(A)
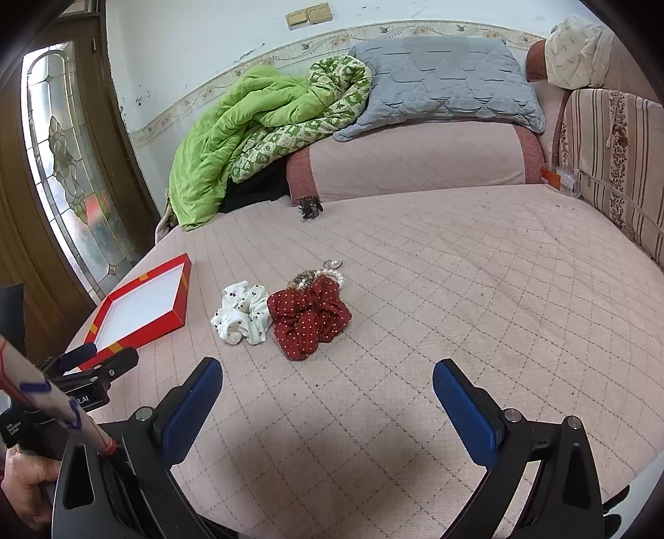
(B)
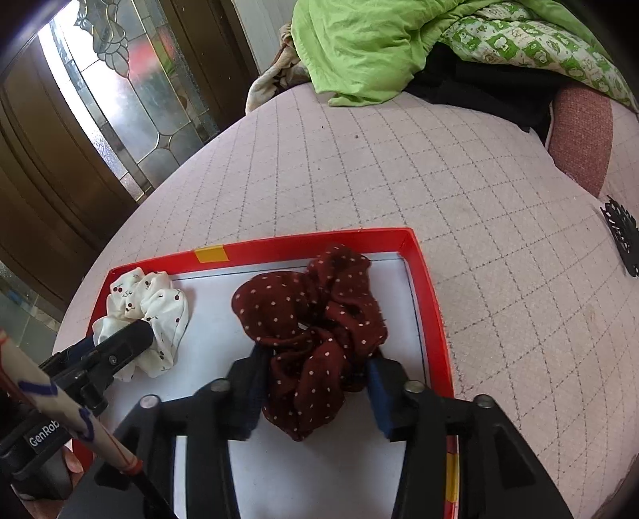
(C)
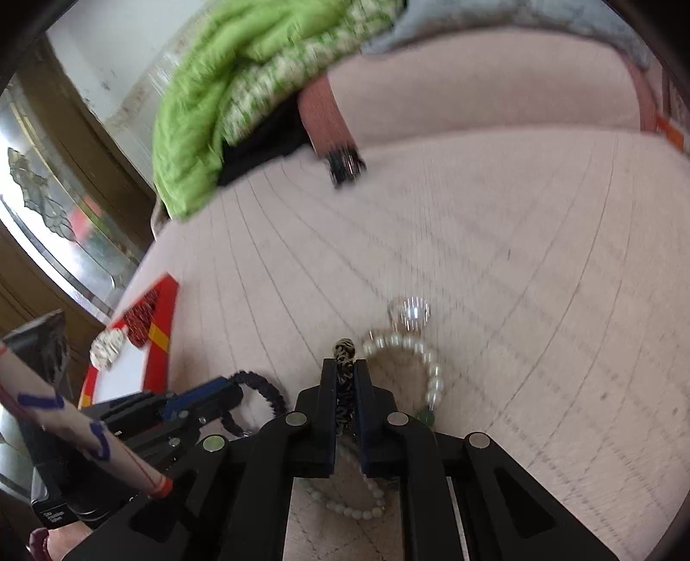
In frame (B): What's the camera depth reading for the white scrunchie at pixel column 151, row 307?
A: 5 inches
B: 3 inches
A
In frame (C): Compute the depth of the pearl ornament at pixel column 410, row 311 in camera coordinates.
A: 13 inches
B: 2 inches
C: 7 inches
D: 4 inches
C
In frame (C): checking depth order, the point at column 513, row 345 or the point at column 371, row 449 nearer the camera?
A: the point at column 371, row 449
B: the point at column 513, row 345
A
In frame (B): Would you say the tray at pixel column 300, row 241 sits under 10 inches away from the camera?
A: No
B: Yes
B
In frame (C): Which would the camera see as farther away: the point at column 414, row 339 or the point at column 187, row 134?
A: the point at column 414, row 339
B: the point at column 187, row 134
B
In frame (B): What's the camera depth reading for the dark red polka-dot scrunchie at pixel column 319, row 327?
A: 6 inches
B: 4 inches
B
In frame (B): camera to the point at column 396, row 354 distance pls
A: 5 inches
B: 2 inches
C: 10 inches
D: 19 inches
A
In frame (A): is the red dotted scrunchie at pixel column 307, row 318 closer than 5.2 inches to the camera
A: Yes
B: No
B
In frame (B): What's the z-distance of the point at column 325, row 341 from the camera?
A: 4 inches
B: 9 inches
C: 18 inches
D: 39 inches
A
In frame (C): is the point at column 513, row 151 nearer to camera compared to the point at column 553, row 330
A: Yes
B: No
B
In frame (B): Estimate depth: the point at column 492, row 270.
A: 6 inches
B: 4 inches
A
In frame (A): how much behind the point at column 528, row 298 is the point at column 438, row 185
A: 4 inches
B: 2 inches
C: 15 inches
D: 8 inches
C
